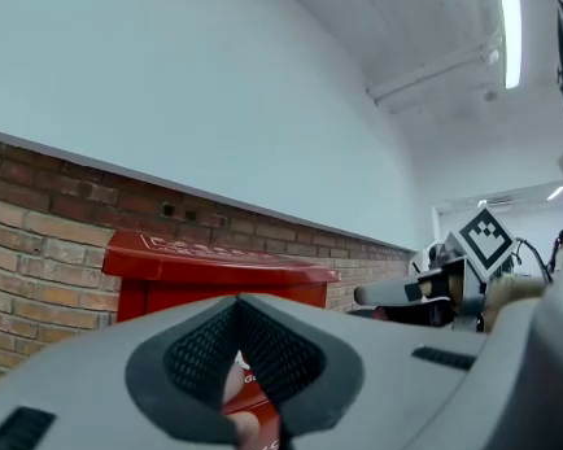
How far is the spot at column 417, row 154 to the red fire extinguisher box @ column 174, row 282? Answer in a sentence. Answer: The straight-line distance between the spot at column 417, row 154 and the red fire extinguisher box @ column 174, row 282 is 425.3 cm.
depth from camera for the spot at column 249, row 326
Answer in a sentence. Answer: The spot at column 249, row 326 sits 10.2 cm from the camera.
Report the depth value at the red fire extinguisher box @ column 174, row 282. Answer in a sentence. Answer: The red fire extinguisher box @ column 174, row 282 is at a depth of 16.8 cm.
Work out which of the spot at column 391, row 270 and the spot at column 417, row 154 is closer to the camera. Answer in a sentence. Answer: Out of the spot at column 391, row 270 and the spot at column 417, row 154, closest to the camera is the spot at column 391, row 270.
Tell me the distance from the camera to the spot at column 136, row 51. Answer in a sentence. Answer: Seen from the camera, the spot at column 136, row 51 lies at a depth of 30.8 cm.
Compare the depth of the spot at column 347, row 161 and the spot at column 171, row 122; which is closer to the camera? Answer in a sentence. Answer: Of the spot at column 171, row 122 and the spot at column 347, row 161, the one nearer the lens is the spot at column 171, row 122.
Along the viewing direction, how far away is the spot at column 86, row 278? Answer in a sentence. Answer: The z-distance from the camera to the spot at column 86, row 278 is 34.8 cm.
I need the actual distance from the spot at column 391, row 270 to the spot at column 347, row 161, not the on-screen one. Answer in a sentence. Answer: The direct distance between the spot at column 391, row 270 and the spot at column 347, row 161 works out to 158.5 cm.
